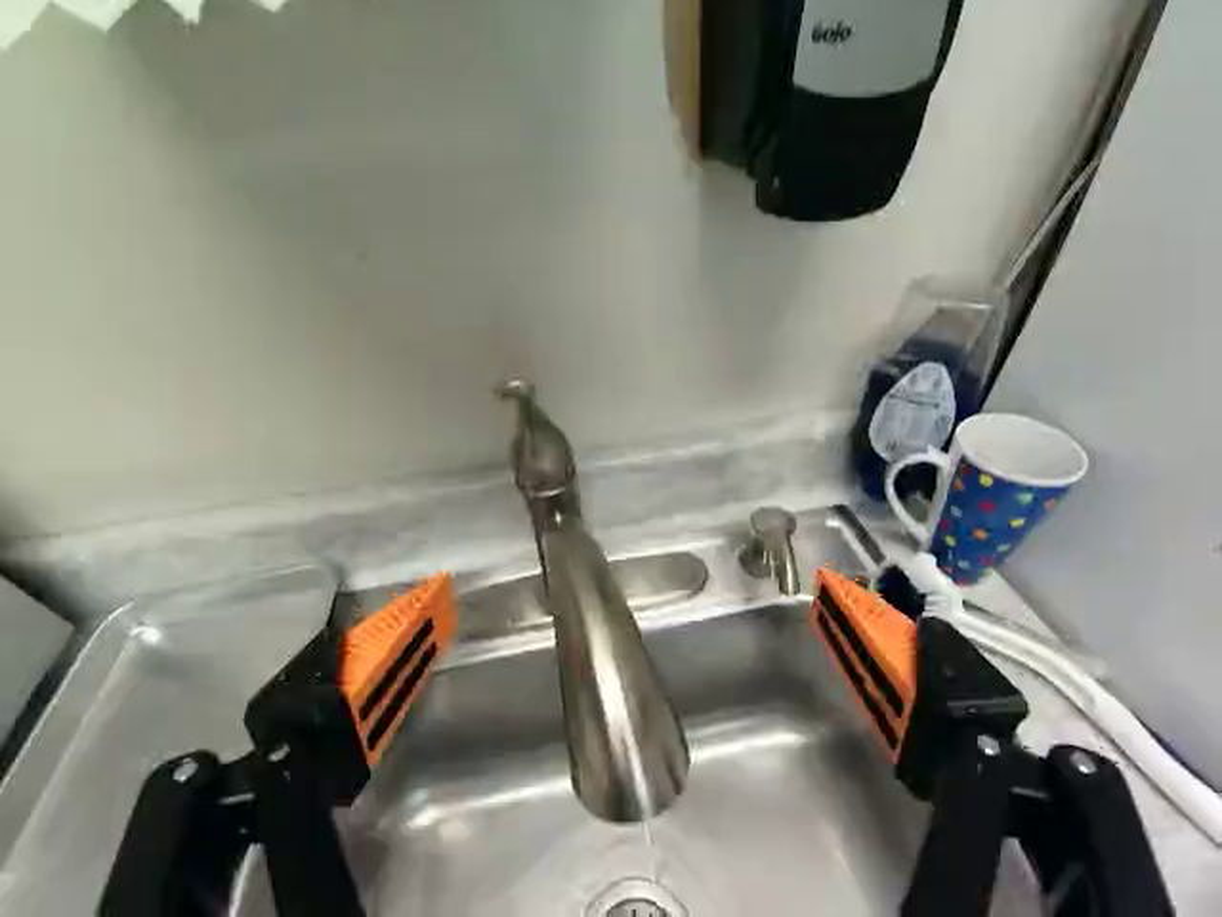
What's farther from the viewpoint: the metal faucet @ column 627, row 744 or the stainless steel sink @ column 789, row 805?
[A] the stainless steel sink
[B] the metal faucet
A
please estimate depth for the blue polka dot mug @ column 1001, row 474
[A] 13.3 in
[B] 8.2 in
A
